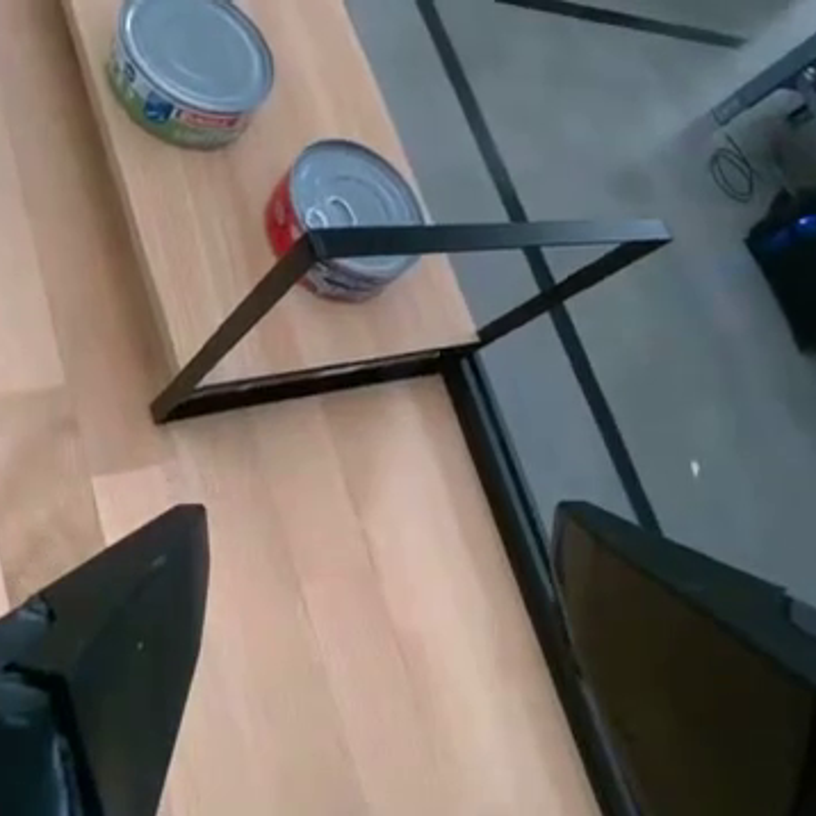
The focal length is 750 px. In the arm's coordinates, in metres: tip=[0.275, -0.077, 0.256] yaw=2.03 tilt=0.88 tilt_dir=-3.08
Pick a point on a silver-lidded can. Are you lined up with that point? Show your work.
Silver-lidded can: pixel (192, 64)
Spot straight below the gripper: (70, 677)
Offset right in the image ≈ 0.008 m
Offset up in the image ≈ 0.291 m
Image right, in the arm's axes = (cos(yaw), sin(yaw)) = (cos(2.03), sin(2.03)) = (-0.443, 0.896)
Image up, in the arm's axes = (-sin(yaw), cos(yaw)) = (-0.896, -0.443)
Move = offset right · image right + offset up · image up = 0.008 · (-0.443, 0.896) + 0.291 · (-0.896, -0.443) = (-0.264, -0.122) m
New position = tip + move = (0.275, -0.077) + (-0.264, -0.122) = (0.011, -0.199) m
Distance to move = √((-0.264)² + (-0.122)²) = 0.291 m
Lined up (within 0.02 m)? 0.291 ≥ 0.02, so no
